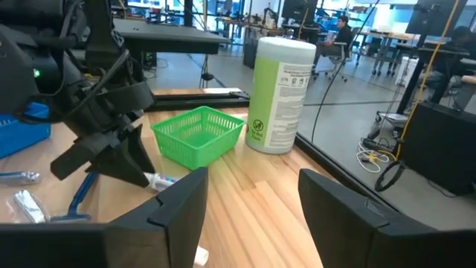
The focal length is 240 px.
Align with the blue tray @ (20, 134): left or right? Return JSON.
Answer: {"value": "left"}
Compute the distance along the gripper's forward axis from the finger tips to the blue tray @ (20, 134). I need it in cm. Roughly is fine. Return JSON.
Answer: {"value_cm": 26}
